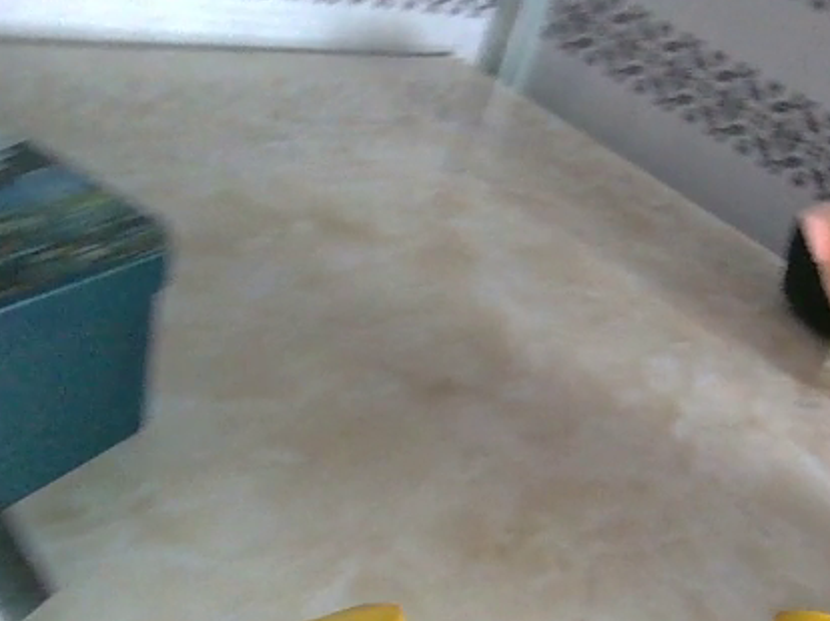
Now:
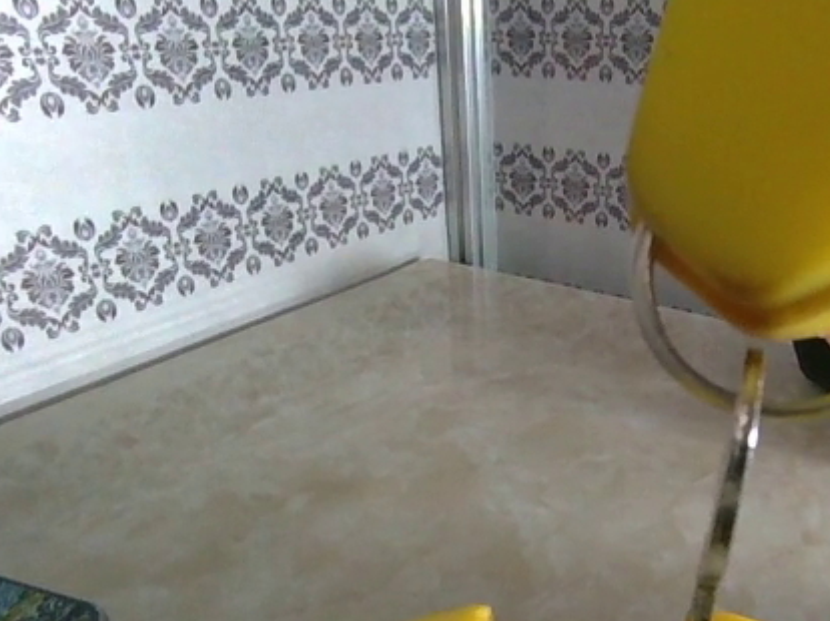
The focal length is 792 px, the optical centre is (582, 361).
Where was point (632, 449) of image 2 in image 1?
[618, 296]
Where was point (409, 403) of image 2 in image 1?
[423, 181]
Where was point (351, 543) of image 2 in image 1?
[351, 279]
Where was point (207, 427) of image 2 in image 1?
[223, 127]
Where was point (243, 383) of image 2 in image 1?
[263, 101]
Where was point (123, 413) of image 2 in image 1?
[138, 82]
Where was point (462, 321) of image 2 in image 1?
[484, 127]
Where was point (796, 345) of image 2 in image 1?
[788, 264]
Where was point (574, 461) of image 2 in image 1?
[565, 287]
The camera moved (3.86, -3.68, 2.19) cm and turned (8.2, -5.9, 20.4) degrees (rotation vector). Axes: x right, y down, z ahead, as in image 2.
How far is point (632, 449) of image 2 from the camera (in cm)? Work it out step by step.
In image 1: (618, 296)
Lens distortion: small
With the camera's turn undone = (618, 296) rotated by (-8.2, 5.9, -20.4) degrees = (693, 384)
Parallax in y = 384 − 449 = -65 px
Pixels from centre = 384 − 361 = 23 px
Depth = (focal length × move down − pixels from centre × move ahead) / parallax = (792 × (-3.68) − 23 × 2.19) / (-65) = (-2914.56 − 50.37) / (-65) = -2964.93 / (-65) = 45.6 cm
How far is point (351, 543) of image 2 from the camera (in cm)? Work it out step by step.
In image 1: (351, 279)
Lens distortion: small
With the camera's turn undone = (351, 279) rotated by (-8.2, 5.9, -20.4) degrees = (441, 461)
Parallax in x = 441 − 351 = 90 px
Pixels from centre = 441 − 582 = -141 px
Depth = (focal length × move right − pixels from centre × move ahead) / parallax = (792 × 3.86 − (-141) × 2.19) / 90 = (3057.12 − (-308.79)) / 90 = 3365.91 / 90 = 37.4 cm
